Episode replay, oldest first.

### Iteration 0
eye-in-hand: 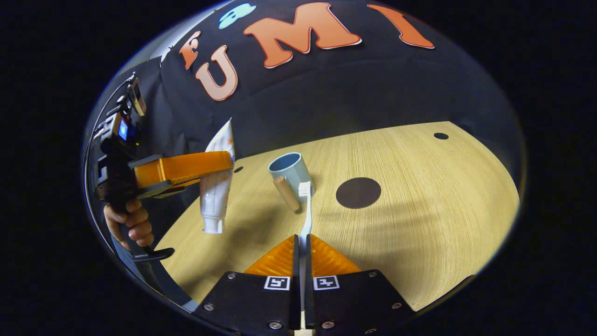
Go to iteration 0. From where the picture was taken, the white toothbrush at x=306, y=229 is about 15 cm away.
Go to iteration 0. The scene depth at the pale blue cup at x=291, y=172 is 30 cm.

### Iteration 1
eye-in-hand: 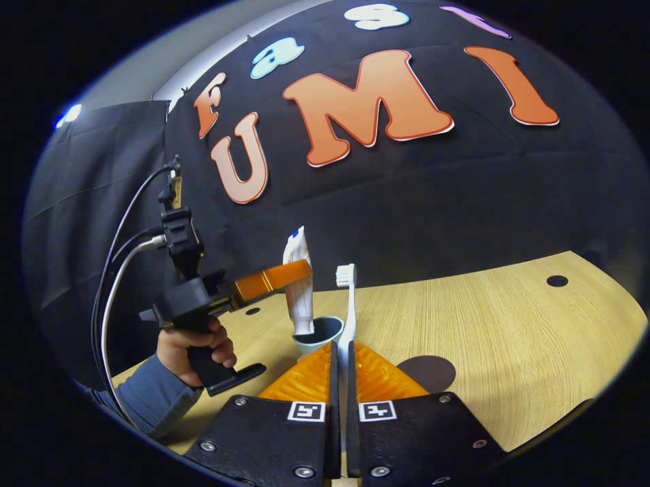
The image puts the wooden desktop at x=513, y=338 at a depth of 21 cm.

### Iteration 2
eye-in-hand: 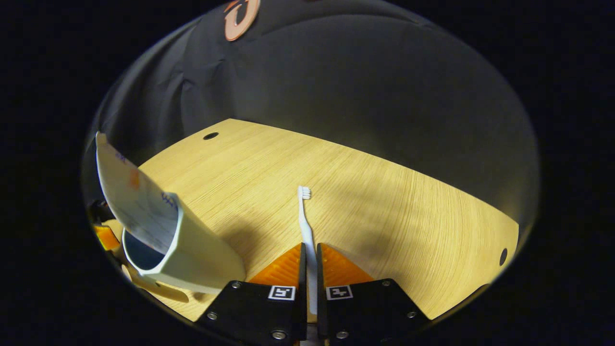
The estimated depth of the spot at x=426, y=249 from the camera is 14 cm.
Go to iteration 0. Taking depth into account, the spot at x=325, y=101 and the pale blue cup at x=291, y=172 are 36 cm apart.
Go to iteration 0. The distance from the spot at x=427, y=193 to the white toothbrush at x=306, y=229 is 25 cm.

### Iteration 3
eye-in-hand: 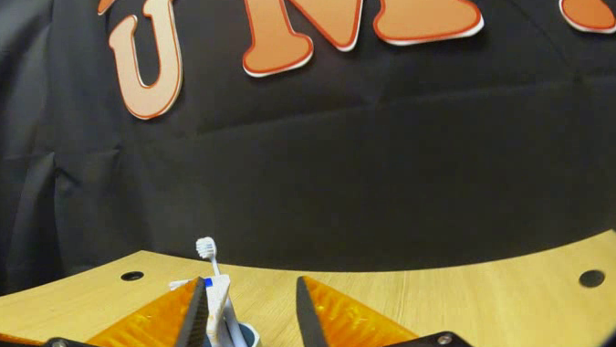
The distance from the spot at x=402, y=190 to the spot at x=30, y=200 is 91 cm.
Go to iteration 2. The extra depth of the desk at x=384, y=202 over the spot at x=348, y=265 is 10 cm.
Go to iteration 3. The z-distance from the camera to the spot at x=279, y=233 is 54 cm.
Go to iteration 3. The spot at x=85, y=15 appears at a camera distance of 58 cm.
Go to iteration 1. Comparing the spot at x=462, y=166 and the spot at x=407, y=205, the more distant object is the spot at x=407, y=205.
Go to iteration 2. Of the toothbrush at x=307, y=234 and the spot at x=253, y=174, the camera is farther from the spot at x=253, y=174.
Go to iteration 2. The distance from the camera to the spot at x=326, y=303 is 6 cm.
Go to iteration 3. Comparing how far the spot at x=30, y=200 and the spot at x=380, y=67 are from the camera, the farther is the spot at x=30, y=200.
